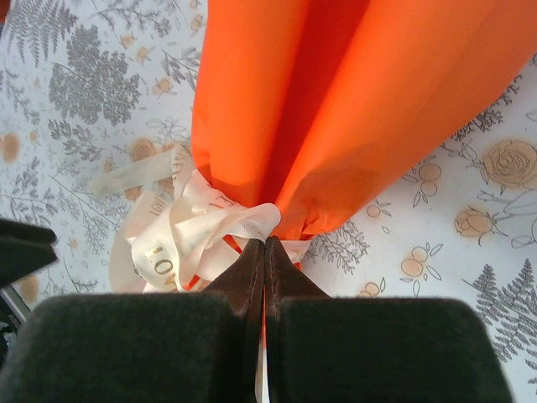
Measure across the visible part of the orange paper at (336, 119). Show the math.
True size ≈ 14.2 cm
Endpoints: (193, 119), (468, 119)
Size in the image = 468 − 193 = 275 px
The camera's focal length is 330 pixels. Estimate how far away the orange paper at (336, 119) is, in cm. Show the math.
Distance from the camera = focal length × true size / size in the image = 330 × 14.2 / 275 = 17.0 cm
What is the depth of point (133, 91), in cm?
32.7
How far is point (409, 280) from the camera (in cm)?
21.0
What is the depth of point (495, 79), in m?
0.155
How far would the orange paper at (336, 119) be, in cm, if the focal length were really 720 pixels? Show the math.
Distance from the camera = focal length × true size / size in the image = 720 × 14.2 / 275 = 37.2 cm
